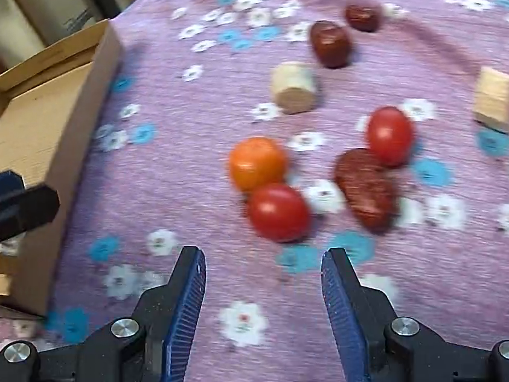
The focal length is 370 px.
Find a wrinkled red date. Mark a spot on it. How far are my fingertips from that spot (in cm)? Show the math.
Where the fingertips would meet: at (262, 264), depth ≈ 12.9 cm
Wrinkled red date: at (368, 191), depth ≈ 17.1 cm
Forward = object depth − fingertip depth = 17.1 − 12.9 = 4.2 cm
Right of the fingertips ≈ 5.1 cm
Down from the fingertips ≈ -2.2 cm
Total distance = √(forward² + right² + down²) = √(4.2² + 5.1² + (-2.2)²) = 7.0 cm
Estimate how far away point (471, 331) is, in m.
0.132
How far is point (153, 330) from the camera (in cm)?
7.8
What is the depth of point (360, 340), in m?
0.075
